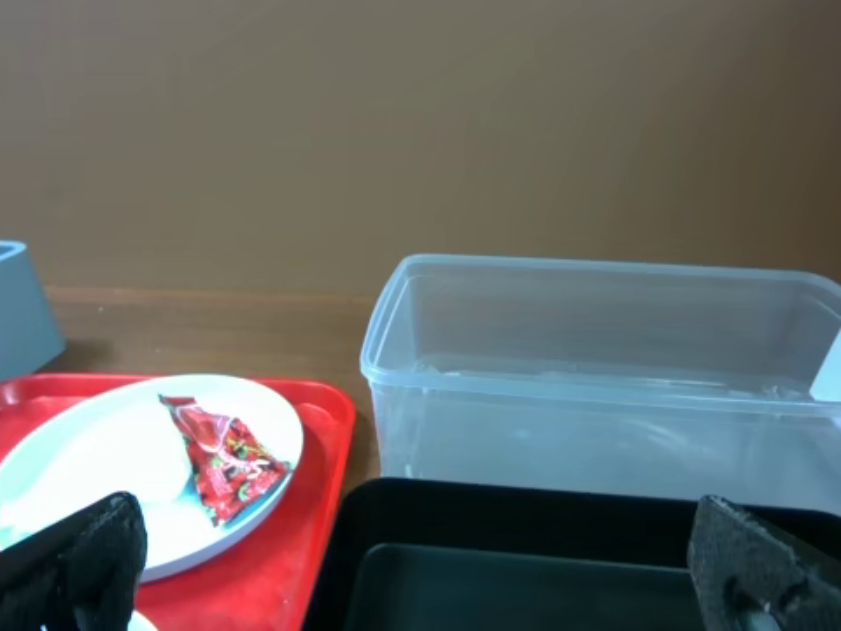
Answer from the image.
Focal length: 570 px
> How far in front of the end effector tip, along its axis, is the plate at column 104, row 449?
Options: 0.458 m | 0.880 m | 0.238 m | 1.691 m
0.238 m
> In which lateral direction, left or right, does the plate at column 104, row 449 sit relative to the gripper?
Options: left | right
left
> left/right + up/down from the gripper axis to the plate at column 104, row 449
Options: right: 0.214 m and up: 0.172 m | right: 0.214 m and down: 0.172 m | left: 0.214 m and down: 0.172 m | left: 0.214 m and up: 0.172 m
left: 0.214 m and down: 0.172 m
